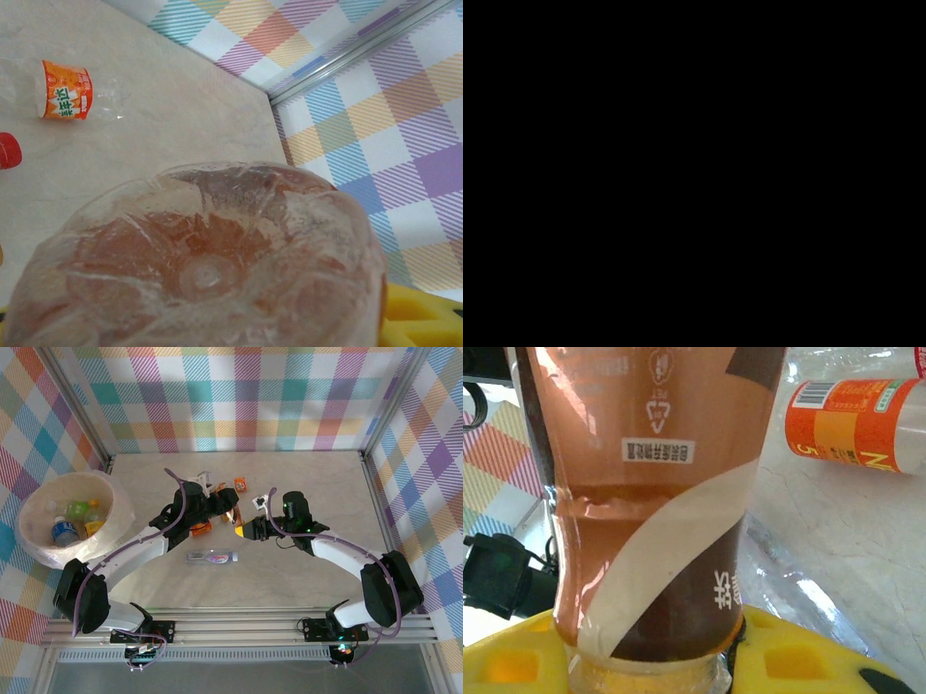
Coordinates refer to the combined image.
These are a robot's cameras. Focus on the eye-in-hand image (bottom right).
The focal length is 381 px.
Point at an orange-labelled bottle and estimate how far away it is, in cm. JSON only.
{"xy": [851, 427], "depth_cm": 23.7}
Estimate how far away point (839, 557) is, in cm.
26.1
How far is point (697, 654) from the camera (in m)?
0.064
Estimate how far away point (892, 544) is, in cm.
23.9
